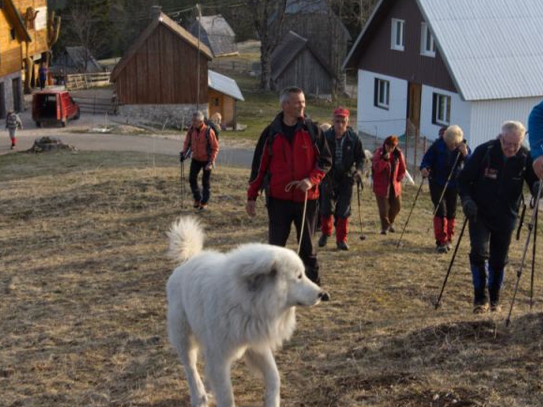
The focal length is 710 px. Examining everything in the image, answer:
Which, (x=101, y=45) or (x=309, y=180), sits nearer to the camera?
(x=309, y=180)

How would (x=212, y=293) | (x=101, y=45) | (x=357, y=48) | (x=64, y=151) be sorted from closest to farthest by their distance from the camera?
(x=212, y=293), (x=64, y=151), (x=357, y=48), (x=101, y=45)

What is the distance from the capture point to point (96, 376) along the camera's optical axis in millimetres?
6818

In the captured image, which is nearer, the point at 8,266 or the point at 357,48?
the point at 8,266

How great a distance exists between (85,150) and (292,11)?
3582 cm

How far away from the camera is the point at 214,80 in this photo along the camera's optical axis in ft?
137

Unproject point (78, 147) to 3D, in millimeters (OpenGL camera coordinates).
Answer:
(-8053, 2340, -29845)

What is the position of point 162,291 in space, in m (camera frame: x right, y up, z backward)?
(-1.41, -1.14, -9.37)

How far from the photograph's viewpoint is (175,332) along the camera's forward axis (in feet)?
19.5

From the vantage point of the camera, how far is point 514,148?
24.8 feet

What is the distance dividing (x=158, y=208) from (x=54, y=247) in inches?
101

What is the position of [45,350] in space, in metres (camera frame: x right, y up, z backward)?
(-2.38, -1.54, -7.67)

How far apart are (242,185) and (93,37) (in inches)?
1873

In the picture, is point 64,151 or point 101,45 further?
point 101,45

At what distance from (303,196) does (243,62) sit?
6039cm

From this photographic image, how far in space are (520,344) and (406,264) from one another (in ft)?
14.4

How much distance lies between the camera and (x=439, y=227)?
11.6 meters

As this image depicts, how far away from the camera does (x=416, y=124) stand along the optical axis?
104ft

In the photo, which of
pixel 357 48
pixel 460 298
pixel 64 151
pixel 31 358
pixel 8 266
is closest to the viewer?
pixel 31 358

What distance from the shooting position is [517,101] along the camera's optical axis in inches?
1119

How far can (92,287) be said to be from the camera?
9849mm

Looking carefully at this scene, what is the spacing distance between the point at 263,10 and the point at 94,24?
51.3 ft

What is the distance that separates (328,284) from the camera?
30.6 ft
